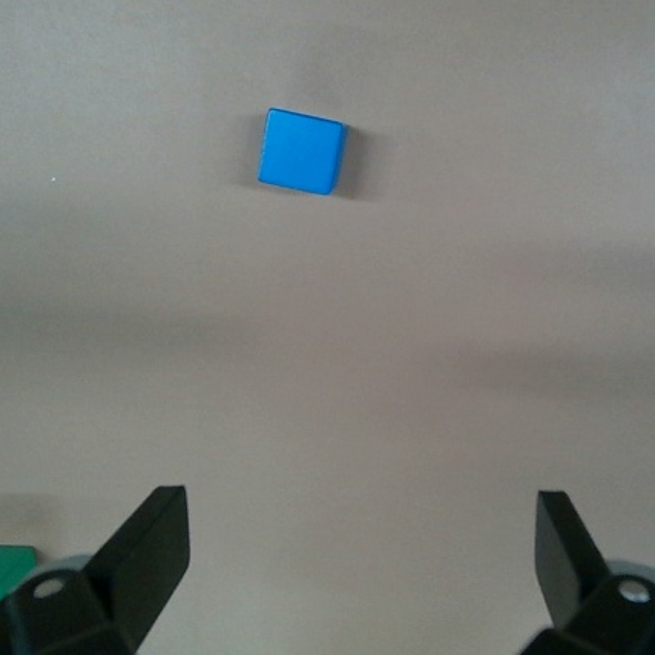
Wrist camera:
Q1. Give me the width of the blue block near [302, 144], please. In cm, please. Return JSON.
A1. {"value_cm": 5.1}

